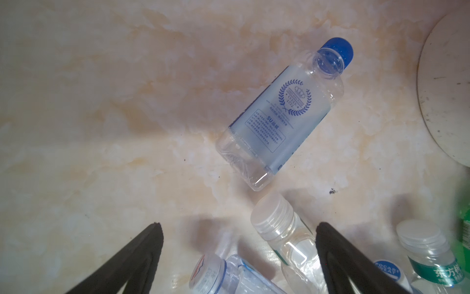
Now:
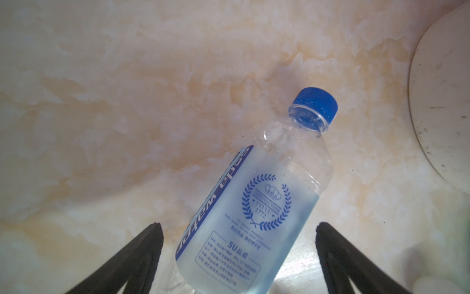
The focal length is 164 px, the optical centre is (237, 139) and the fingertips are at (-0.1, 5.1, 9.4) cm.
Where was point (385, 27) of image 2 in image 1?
[405, 9]
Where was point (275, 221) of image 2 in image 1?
[298, 111]
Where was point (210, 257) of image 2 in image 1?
[255, 122]
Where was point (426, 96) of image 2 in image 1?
[432, 68]
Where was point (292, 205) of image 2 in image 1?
[312, 104]
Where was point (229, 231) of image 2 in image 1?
[268, 110]
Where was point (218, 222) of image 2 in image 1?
[261, 104]
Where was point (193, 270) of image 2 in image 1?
[242, 129]
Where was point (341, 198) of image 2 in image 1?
[346, 140]
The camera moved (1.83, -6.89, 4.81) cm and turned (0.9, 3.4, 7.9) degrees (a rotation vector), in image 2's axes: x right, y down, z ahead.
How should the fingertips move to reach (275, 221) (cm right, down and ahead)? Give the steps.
Same point in image 1: (298, 111)
Lens distortion: small
Without the rotation = (298, 111) rotated by (-0.9, -3.4, -7.9) degrees = (283, 107)
Shift in y = 107 - 221 = -114 px
Pixels from centre = 107 - 139 = -32 px
Depth = (focal length · move down - pixels from centre · move ahead) / shift = (164 · (-6.89) - (-32) · 4.81) / (-114) = (-1129.96 - (-153.92)) / (-114) = -976.04 / (-114) = 8.6 cm
Right of the camera ≈ 1.9 cm
Down from the camera ≈ 4.0 cm
Offset = (right, down, depth) - fingertips = (1.9, 4.0, 8.6) - (-0.1, 5.1, 9.4) = (2.0, -1.1, -0.8) cm
Would the fingertips close on that exact spot? maybe
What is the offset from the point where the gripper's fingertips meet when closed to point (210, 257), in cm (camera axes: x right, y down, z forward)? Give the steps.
Same point in image 1: (255, 122)
Lens distortion: small
Without the rotation = (255, 122) rotated by (-0.9, -3.4, -7.9) degrees = (243, 123)
Shift in y = 123 - 257 = -134 px
Pixels from centre = 123 - 139 = -16 px
Depth = (focal length · move down - pixels from centre · move ahead) / shift = (164 · (-6.89) - (-16) · 4.81) / (-134) = (-1129.96 - (-76.96)) / (-134) = -1053 / (-134) = 7.9 cm
Right of the camera ≈ -1.3 cm
Down from the camera ≈ 5.3 cm
Offset = (right, down, depth) - fingertips = (-1.3, 5.3, 7.9) - (-0.1, 5.1, 9.4) = (-1.2, 0.2, -1.5) cm
Would the fingertips close on that exact spot? yes
